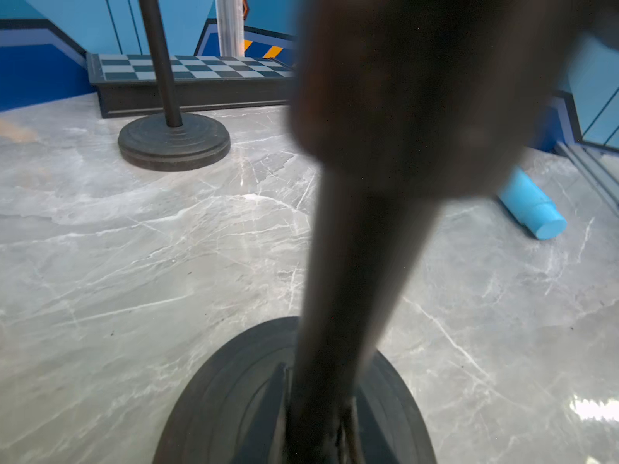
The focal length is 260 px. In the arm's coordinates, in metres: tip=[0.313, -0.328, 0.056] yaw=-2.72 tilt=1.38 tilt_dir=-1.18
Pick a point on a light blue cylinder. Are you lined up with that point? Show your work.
Light blue cylinder: pixel (530, 205)
Going straight down, the gripper lands at: (301, 420)
Offset right in the picture ≈ 0.215 m
Offset up in the picture ≈ 0.167 m
Picture right, in the arm's axes = (cos(yaw), sin(yaw)) = (cos(-2.72), sin(-2.72)) = (-0.912, -0.409)
Picture up, in the arm's axes = (-sin(yaw), cos(yaw)) = (0.409, -0.912)
Move = offset right · picture right + offset up · picture up = 0.215 · (-0.912, -0.409) + 0.167 · (0.409, -0.912) = (-0.128, -0.240) m
Target = tip + move = (0.313, -0.328) + (-0.128, -0.240) = (0.185, -0.568) m
Distance to move = √((-0.128)² + (-0.240)²) = 0.272 m
Lined up (within 0.02 m)? 0.272 ≥ 0.02, so no
